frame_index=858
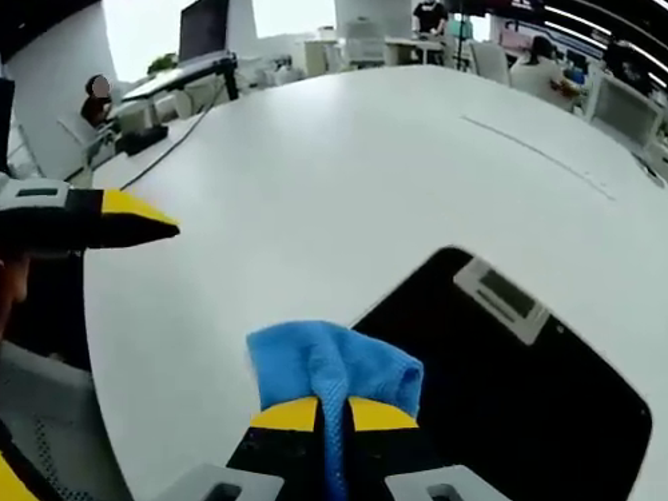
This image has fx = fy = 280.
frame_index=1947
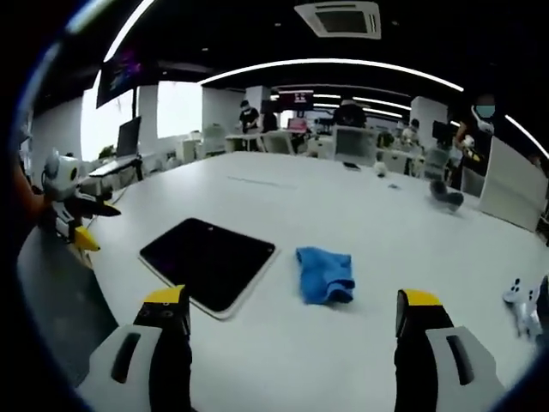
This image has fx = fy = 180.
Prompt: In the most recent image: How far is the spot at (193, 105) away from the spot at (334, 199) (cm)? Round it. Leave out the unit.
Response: 617

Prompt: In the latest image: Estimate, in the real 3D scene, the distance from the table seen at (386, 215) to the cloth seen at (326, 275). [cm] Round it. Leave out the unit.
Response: 32

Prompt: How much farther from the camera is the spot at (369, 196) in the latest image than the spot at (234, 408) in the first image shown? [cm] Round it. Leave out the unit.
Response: 43

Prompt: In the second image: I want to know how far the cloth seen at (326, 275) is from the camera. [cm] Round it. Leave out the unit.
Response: 22

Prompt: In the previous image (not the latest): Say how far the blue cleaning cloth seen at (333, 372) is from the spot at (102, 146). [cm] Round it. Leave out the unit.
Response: 279

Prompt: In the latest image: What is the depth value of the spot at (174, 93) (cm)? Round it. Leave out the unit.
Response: 388

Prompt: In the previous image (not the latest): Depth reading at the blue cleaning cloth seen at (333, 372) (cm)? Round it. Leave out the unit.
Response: 11

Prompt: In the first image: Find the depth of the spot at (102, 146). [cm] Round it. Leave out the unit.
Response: 174

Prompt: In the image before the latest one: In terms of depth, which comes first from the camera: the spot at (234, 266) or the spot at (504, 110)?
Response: spot at (234, 266)

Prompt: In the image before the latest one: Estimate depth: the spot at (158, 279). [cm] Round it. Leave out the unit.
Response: 20

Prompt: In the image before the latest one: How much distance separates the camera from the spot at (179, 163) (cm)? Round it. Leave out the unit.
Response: 35

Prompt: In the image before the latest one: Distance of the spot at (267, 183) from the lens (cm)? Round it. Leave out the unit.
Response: 28

